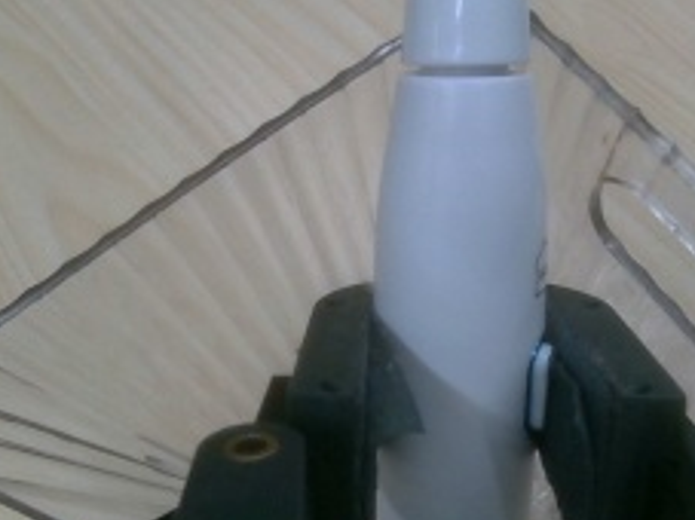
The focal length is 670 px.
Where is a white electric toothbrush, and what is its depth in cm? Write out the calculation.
Location: (460, 212)
Endpoints: (378, 293), (543, 293)
Apparent size = 543 - 378 = 165 px
Physical size ≈ 2.2 cm
Depth = focal length × physical size / apparent size = 670 × 2.2 / 165 = 8.9 cm
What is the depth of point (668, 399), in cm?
7.2
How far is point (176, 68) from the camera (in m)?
0.235
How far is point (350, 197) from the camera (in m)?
0.211
